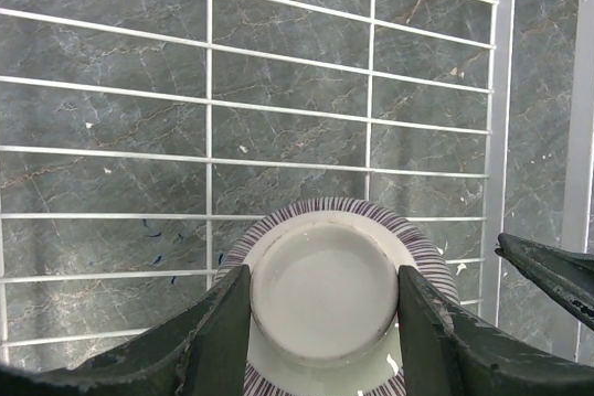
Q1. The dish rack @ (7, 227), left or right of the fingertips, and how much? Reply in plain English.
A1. The lateral shift required before the jaws line up with the dish rack @ (7, 227) is 15.5 centimetres left.

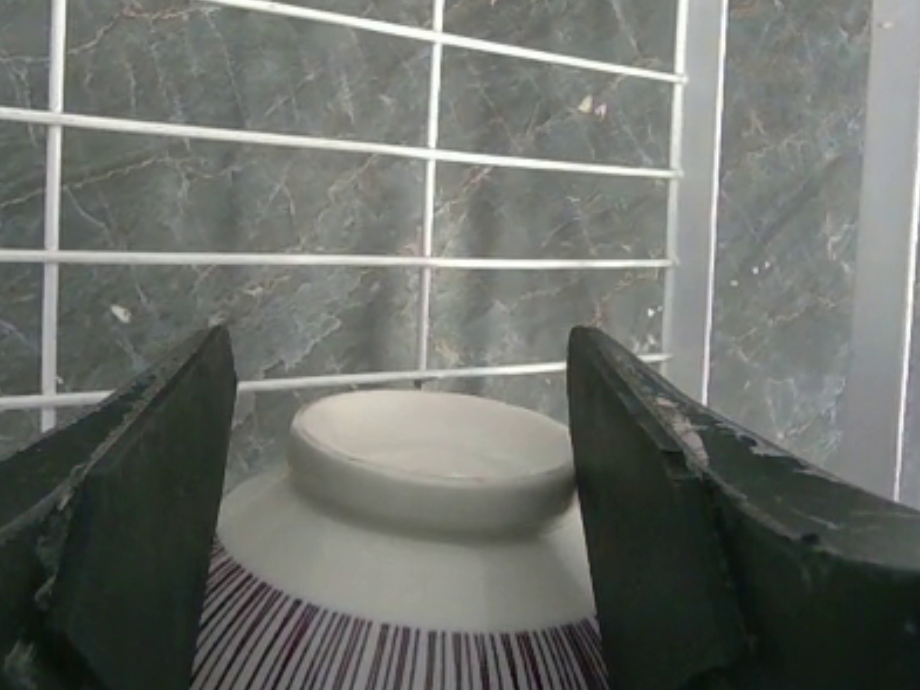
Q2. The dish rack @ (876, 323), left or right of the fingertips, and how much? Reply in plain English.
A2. The lateral shift required before the jaws line up with the dish rack @ (876, 323) is 11.3 centimetres right.

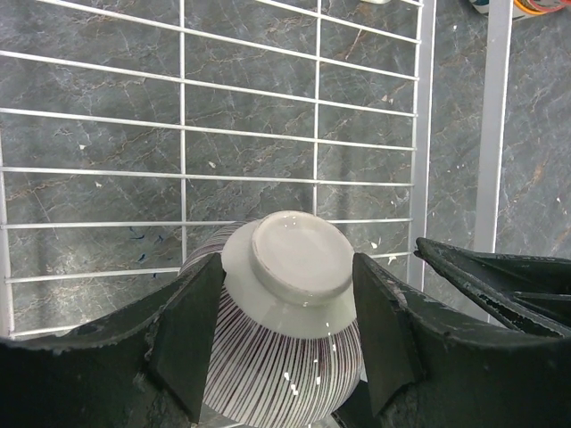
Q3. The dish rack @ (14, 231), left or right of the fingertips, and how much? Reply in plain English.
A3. The lateral shift required before the jaws line up with the dish rack @ (14, 231) is 15.7 centimetres left.

